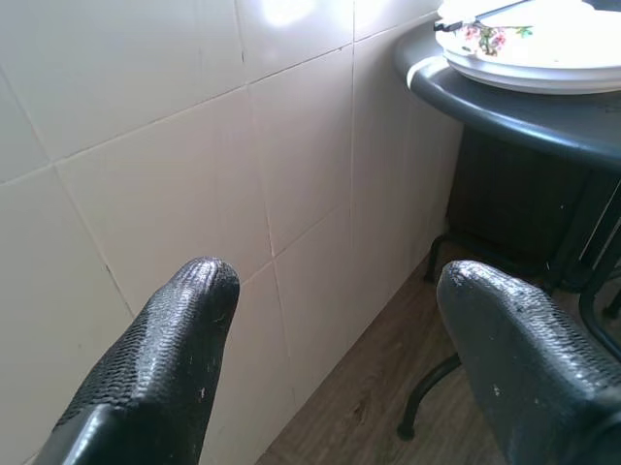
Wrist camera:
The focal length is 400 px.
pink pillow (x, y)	No pink pillow in view.
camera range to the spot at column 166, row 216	0.39 meters.
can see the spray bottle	N.
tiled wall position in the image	column 176, row 155
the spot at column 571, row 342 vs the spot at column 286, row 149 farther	The spot at column 286, row 149.
